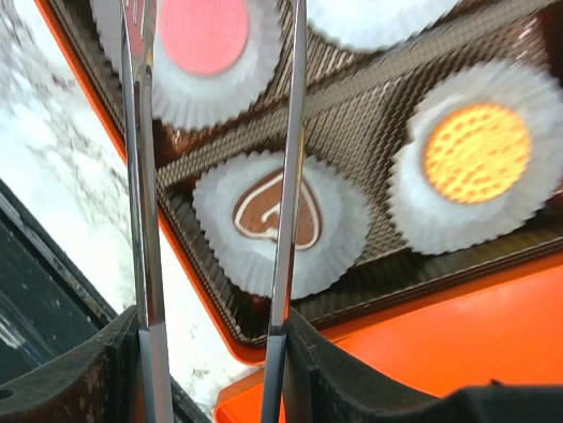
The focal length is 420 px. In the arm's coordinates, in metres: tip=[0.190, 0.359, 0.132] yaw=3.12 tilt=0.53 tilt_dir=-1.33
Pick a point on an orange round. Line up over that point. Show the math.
Orange round: pixel (476, 150)
Where the gripper would land: (249, 234)
Offset right in the picture ≈ 0.113 m
Offset up in the picture ≈ 0.047 m
Picture right, in the arm's axes = (cos(yaw), sin(yaw)) = (cos(3.12), sin(3.12)) = (-1.000, 0.022)
Picture up, in the arm's axes = (-sin(yaw), cos(yaw)) = (-0.022, -1.000)
Move = offset right * picture right + offset up * picture up = 0.113 * (-1.000, 0.022) + 0.047 * (-0.022, -1.000) = (-0.114, -0.045) m
Goal = tip + move = (0.190, 0.359) + (-0.114, -0.045) = (0.076, 0.314) m
Distance to move = sqrt((-0.114)^2 + (-0.045)^2) = 0.123 m
Lined up before moving (within 0.02 m)? 0.123 >= 0.02, so no
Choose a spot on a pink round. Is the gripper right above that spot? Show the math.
Pink round: pixel (203, 32)
Where the gripper would land: (249, 234)
Offset right in the picture ≈ -0.022 m
Offset up in the picture ≈ 0.104 m
Picture right, in the arm's axes = (cos(yaw), sin(yaw)) = (cos(3.12), sin(3.12)) = (-1.000, 0.022)
Picture up, in the arm's axes = (-sin(yaw), cos(yaw)) = (-0.022, -1.000)
Move = offset right * picture right + offset up * picture up = -0.022 * (-1.000, 0.022) + 0.104 * (-0.022, -1.000) = (0.020, -0.104) m
Goal = tip + move = (0.190, 0.359) + (0.020, -0.104) = (0.210, 0.255) m
Distance to move = sqrt(0.020^2 + (-0.104)^2) = 0.106 m
Lined up (within 0.02 m)? 0.106 >= 0.02, so no
